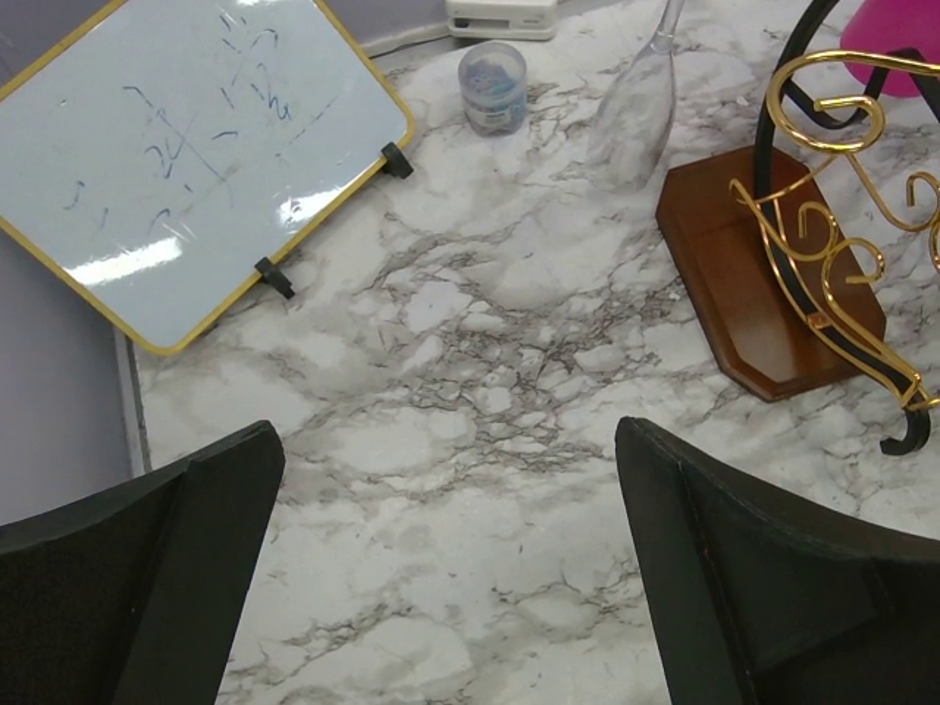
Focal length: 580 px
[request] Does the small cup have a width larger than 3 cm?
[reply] Yep.
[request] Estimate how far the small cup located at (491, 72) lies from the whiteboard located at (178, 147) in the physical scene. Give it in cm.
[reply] I get 26 cm.
